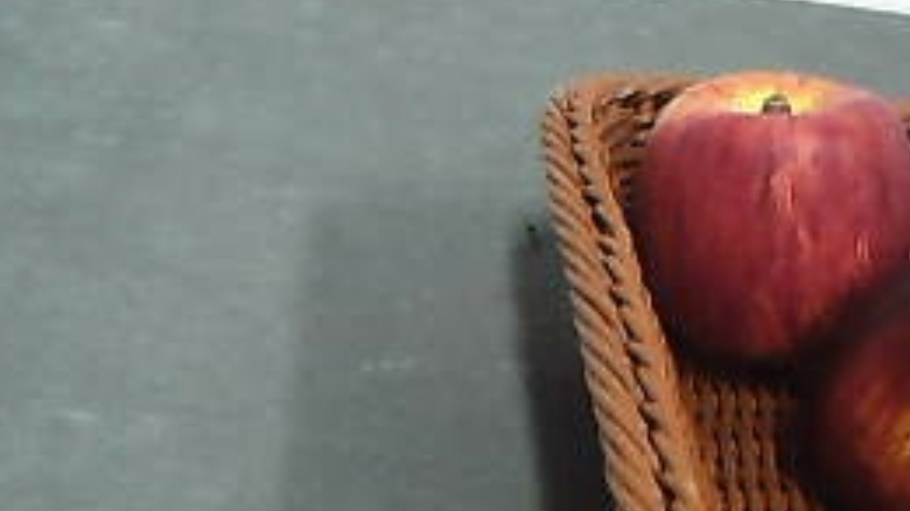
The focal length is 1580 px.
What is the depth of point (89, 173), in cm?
47.5
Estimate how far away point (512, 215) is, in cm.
48.9
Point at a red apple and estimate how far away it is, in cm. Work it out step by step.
Location: (775, 194)
Edges: (773, 71), (773, 362)
Apparent size = 362 - 71 = 291 px
Physical size: about 7.3 cm
Depth = focal length * physical size / apparent size = 1580 * 7.3 / 291 = 39.6 cm
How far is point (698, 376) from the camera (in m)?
0.401
